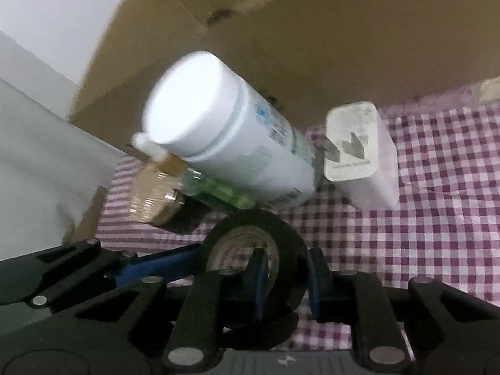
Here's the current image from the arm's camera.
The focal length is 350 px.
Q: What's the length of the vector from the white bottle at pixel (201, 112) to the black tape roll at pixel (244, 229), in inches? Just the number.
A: 2.1
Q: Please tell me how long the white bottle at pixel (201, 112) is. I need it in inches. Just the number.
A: 4.3
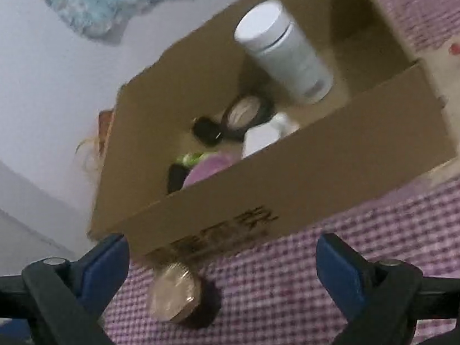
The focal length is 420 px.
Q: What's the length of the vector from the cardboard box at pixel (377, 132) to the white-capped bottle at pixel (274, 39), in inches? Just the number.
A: 5.6
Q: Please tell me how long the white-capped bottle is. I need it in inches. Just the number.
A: 4.4
